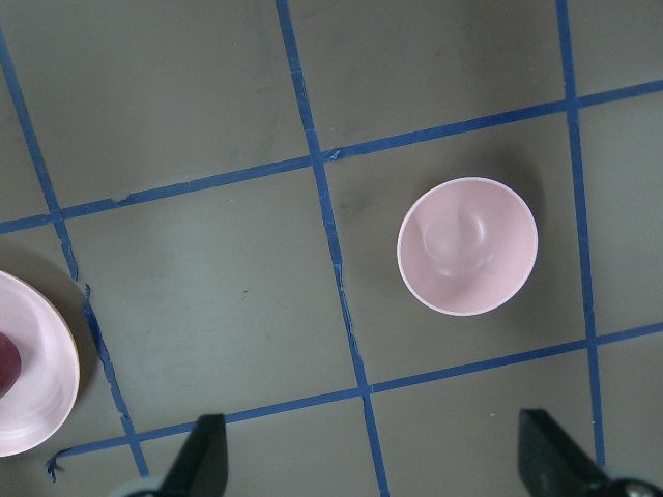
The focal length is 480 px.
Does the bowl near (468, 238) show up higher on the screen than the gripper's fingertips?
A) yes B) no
A
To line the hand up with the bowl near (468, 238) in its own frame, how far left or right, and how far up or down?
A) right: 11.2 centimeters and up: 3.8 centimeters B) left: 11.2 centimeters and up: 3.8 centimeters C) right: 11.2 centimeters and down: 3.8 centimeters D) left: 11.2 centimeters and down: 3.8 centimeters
A
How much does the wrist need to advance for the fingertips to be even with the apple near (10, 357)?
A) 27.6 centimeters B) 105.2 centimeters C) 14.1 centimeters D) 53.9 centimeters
A
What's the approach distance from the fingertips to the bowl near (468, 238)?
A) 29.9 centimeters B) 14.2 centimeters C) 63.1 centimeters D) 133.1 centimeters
A
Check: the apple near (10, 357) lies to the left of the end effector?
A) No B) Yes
B
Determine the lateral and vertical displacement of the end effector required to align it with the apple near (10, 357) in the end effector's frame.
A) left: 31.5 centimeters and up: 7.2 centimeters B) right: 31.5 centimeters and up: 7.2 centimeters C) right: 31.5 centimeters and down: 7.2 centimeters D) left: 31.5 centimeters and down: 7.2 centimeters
D
